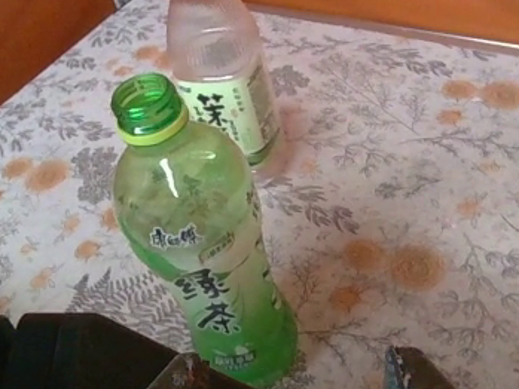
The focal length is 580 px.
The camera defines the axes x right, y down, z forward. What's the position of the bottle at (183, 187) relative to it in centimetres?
[-4.2, 0.0, 24.4]
